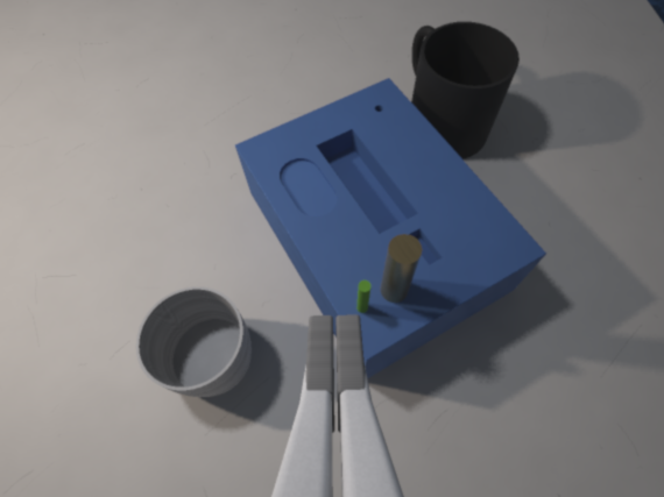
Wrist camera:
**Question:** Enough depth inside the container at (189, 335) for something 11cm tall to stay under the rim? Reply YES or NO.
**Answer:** NO

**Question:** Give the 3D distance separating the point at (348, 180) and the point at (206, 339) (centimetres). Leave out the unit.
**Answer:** 18

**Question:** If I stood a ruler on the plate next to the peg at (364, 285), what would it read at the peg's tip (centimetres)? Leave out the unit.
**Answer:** 4

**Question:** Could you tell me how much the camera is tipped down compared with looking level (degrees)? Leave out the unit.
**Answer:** 62

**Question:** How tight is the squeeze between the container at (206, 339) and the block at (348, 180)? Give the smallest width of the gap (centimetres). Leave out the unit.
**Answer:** 6

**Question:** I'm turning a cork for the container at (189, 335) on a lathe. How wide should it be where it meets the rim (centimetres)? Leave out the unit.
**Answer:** 7

